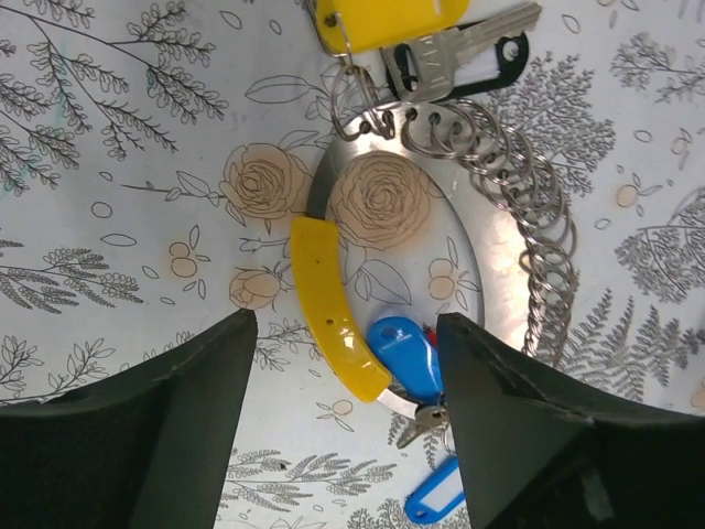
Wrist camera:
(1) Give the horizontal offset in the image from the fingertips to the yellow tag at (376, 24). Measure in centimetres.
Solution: right: 1.0 centimetres
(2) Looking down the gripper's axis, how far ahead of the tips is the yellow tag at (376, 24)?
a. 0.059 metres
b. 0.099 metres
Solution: a.
